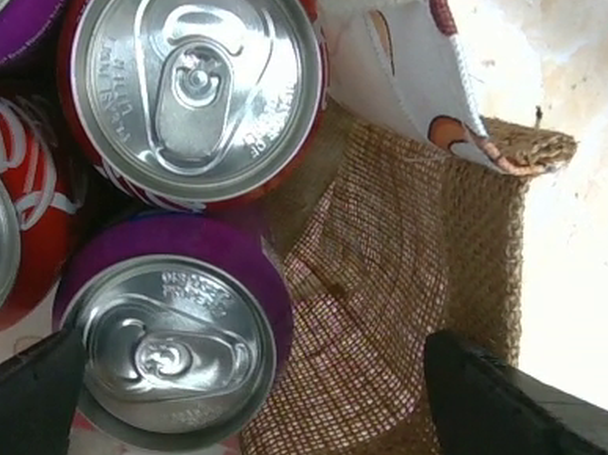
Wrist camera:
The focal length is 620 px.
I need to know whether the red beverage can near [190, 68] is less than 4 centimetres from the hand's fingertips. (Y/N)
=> N
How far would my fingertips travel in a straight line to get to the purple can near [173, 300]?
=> Right now, the purple can near [173, 300] is 2.9 centimetres from the gripper tips.
